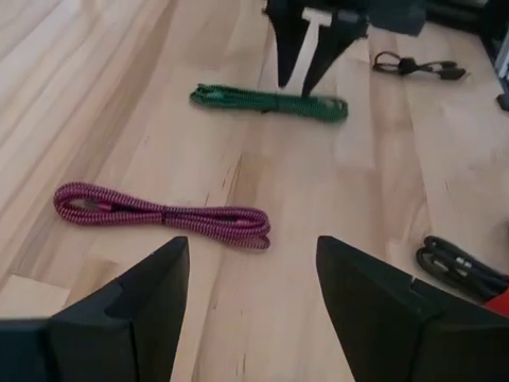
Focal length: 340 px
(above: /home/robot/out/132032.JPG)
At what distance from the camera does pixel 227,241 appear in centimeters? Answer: 27
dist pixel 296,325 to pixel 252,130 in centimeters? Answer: 19
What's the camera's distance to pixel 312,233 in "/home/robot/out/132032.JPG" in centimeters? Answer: 29
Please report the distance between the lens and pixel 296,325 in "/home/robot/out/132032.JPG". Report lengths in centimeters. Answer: 25
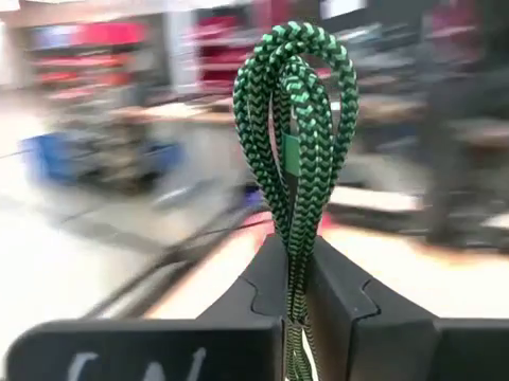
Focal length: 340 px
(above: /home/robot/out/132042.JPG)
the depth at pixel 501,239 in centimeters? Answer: 56
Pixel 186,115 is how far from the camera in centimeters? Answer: 238
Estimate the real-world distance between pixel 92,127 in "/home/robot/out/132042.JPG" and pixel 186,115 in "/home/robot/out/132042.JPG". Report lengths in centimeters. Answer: 116
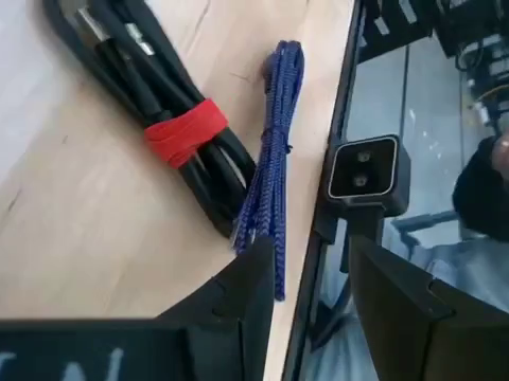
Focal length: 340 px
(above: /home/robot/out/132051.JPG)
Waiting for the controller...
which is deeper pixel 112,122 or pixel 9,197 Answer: pixel 112,122
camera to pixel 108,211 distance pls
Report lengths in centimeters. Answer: 13
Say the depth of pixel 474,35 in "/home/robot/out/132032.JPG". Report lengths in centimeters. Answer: 59
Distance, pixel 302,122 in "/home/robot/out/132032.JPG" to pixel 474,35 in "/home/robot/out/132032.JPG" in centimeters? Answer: 41
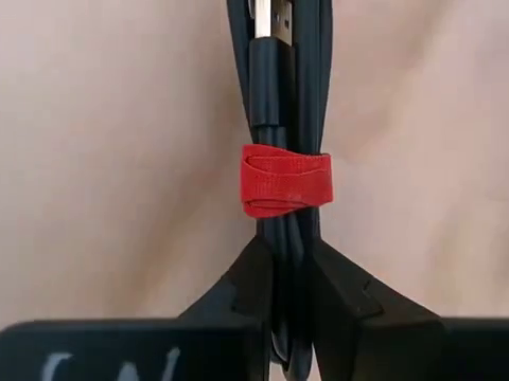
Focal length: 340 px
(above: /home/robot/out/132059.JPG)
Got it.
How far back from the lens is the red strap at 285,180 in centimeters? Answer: 8
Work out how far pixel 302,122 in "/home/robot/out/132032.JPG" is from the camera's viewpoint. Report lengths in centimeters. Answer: 37
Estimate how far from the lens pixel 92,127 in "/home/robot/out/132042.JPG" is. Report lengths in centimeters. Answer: 305
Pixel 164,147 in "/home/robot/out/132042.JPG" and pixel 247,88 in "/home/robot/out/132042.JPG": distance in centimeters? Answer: 331
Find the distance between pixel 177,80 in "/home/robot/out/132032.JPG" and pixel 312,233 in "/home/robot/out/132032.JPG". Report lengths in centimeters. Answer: 21
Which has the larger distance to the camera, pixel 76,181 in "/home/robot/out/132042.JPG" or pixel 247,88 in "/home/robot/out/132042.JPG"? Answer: pixel 76,181 in "/home/robot/out/132042.JPG"
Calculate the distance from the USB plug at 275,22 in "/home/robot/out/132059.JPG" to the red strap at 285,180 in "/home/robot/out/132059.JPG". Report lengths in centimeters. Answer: 4
